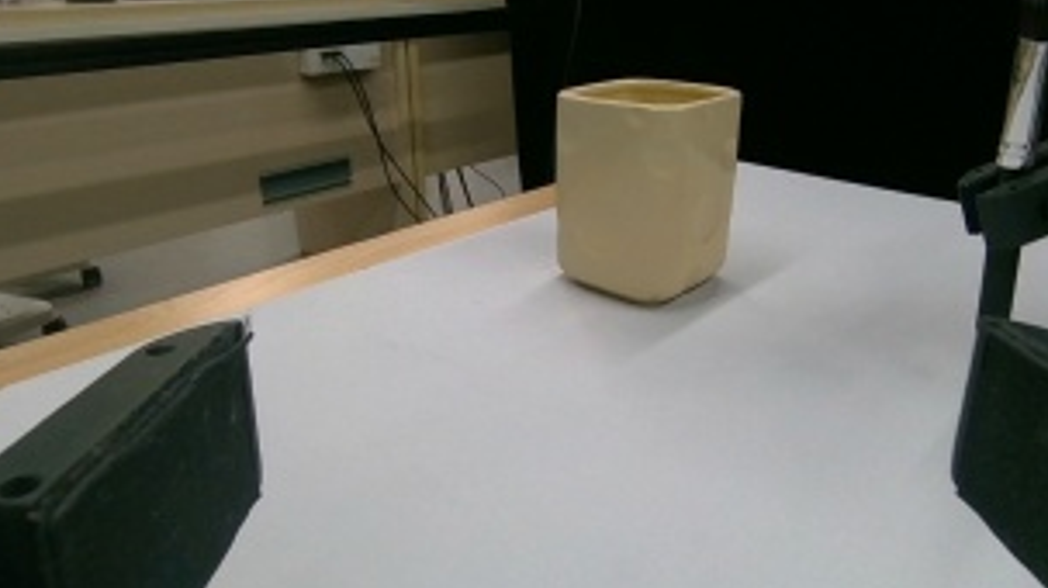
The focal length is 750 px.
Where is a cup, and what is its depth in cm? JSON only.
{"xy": [648, 129], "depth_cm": 36.9}
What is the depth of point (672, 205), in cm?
38.6
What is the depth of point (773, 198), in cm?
60.1
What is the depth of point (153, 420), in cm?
7.2
